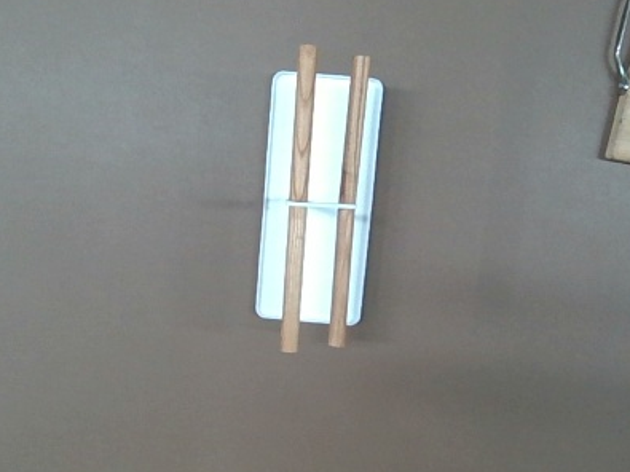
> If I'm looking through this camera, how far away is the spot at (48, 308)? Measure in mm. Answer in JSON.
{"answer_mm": 627}
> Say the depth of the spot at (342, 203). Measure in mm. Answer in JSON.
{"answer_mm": 528}
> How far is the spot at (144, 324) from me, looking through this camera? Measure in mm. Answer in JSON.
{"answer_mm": 628}
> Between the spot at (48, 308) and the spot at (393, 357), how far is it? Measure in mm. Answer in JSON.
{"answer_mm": 358}
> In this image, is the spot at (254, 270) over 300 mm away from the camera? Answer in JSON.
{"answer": true}
